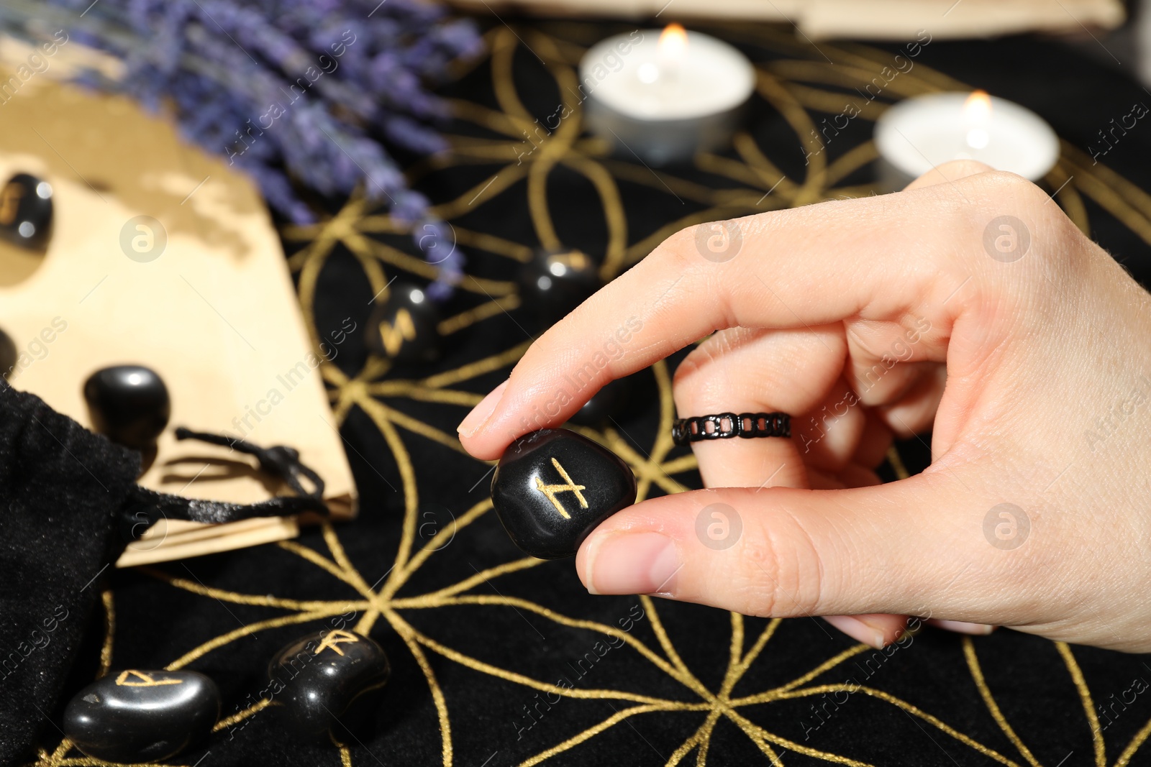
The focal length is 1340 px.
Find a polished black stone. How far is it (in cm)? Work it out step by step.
Position in the image: (558, 490)
Edge pixels: (496, 512), (627, 466)
Size in pixels = √((627 − 496)² + (512 − 466)²) = 139 px
True size ≈ 2.0 cm
Distance = focal length × true size / size in pixels = 1340 × 2.0 / 139 = 19.3 cm
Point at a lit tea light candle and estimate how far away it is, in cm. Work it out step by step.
Position in the image: (962, 137)
Edge pixels: (875, 137), (1057, 137)
Size in pixels = 1057 − 875 = 182 px
True size ≈ 3.9 cm
Distance = focal length × true size / size in pixels = 1340 × 3.9 / 182 = 28.7 cm
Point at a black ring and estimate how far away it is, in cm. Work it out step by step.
Position in the image: (730, 427)
Edge pixels: (671, 430), (790, 423)
Size in pixels = √((790 − 671)² + (430 − 423)²) = 119 px
True size ≈ 1.9 cm
Distance = focal length × true size / size in pixels = 1340 × 1.9 / 119 = 21.4 cm
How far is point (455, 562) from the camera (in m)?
0.22
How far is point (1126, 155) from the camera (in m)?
0.30
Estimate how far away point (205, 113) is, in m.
0.27
